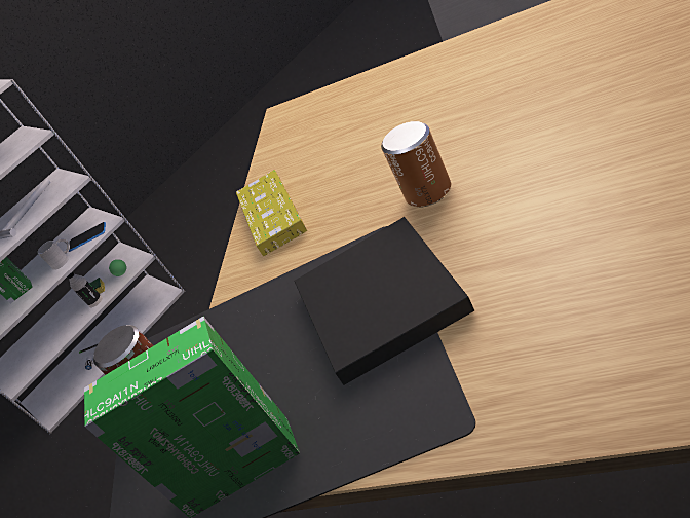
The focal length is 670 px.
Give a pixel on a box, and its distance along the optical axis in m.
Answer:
[270,213], 1.145 m

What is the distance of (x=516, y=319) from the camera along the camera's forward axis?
805mm

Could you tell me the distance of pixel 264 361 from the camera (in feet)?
3.03

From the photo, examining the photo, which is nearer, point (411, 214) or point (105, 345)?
point (105, 345)

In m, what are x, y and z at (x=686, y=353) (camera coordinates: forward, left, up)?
(0.690, -0.338, -0.093)

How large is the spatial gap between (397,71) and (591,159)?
21.49 inches

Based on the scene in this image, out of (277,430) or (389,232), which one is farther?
(389,232)

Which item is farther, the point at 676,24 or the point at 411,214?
the point at 676,24

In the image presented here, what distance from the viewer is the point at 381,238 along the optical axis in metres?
0.96

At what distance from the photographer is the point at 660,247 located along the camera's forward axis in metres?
0.80

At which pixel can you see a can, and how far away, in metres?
(416, 163), 0.970 metres

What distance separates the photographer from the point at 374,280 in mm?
909

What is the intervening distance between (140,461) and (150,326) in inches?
78.89

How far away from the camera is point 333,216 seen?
1.11 m

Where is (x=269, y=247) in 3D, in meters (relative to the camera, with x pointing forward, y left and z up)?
(1.102, 0.124, 0.020)

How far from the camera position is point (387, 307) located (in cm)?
86.1

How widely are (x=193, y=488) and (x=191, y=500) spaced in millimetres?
19

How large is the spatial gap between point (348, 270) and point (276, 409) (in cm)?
23.4

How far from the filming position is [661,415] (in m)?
0.65
